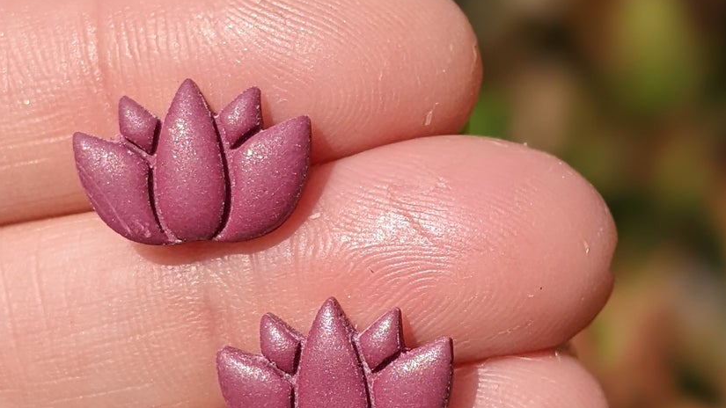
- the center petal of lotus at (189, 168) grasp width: 5 millimetres
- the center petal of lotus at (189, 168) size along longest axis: 12 millimetres
